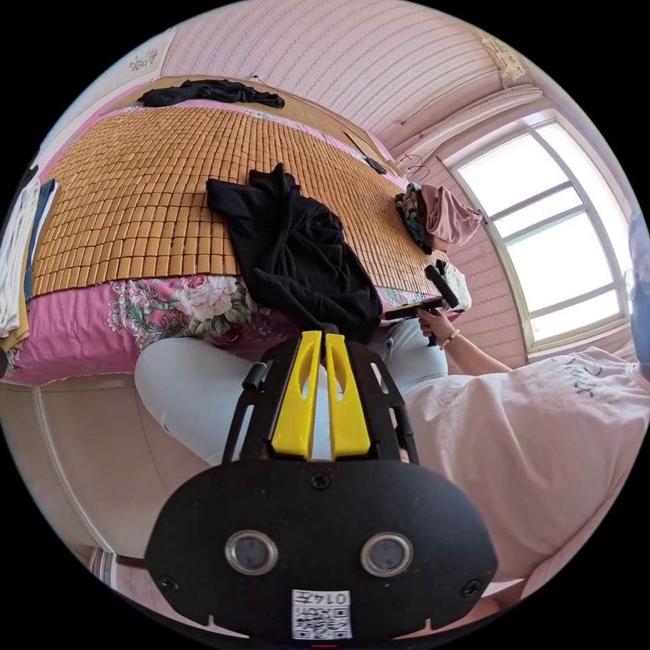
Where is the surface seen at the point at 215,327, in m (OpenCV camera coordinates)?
(-0.177, -0.007, 0.271)

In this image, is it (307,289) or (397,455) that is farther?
(307,289)

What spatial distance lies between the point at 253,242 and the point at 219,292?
11.8cm

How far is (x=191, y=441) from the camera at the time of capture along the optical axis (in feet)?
0.621

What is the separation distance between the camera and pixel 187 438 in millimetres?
188

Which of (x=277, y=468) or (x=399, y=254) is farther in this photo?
(x=399, y=254)

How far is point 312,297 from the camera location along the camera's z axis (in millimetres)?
345

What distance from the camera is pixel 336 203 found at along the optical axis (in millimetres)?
534

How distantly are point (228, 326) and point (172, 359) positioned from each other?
0.104 metres

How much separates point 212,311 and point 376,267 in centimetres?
47.0

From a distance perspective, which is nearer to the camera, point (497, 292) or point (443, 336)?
point (443, 336)

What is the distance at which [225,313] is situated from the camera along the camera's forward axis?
278 millimetres

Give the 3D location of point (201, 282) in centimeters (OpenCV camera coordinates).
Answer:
(-20.6, -8.1, 26.5)

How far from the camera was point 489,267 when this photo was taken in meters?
1.295

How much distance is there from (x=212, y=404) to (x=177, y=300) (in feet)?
0.533

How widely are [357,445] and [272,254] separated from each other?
33.5 centimetres

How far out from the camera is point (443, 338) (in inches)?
16.55

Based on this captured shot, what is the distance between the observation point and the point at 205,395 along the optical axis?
0.702ft

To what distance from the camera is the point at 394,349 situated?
53.4 cm

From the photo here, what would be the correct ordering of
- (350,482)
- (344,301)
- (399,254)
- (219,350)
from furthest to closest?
(399,254) → (344,301) → (219,350) → (350,482)

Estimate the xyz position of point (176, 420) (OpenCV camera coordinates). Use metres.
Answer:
(-0.194, 0.113, 0.182)

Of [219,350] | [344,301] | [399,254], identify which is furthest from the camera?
[399,254]

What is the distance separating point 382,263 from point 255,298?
17.15 inches
